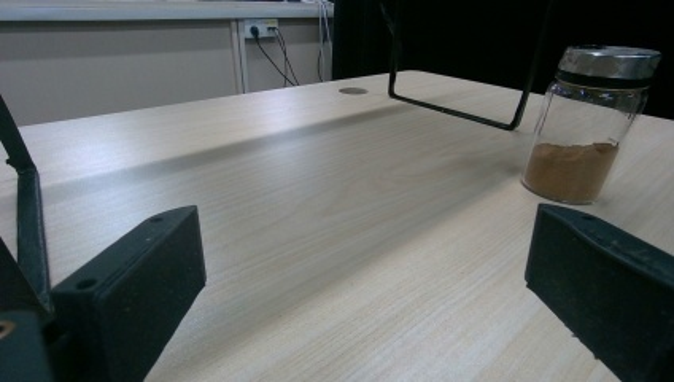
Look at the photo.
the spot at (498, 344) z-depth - 6.0 inches
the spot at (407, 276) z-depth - 7.5 inches
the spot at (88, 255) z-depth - 7.9 inches
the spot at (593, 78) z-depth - 8.8 inches
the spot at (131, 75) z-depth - 54.4 inches
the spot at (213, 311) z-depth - 6.5 inches
